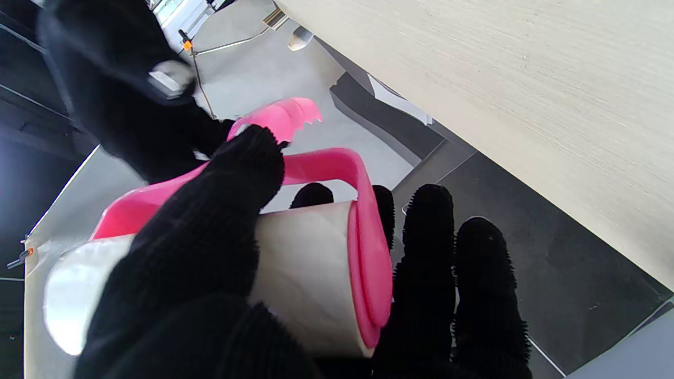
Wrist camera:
range to pixel x=481, y=232: 11.1cm
pixel x=494, y=327 camera depth: 9.5cm
farther target (pixel x=410, y=42, pixel x=119, y=189): pixel x=119, y=189
pixel x=634, y=251 or pixel x=394, y=72 farther away: pixel x=394, y=72
3D distance between pixel x=494, y=327 and pixel x=410, y=42: 36.8cm
pixel x=481, y=232 to pixel x=634, y=251 dist: 34.9cm
depth at pixel x=661, y=262: 28.8cm
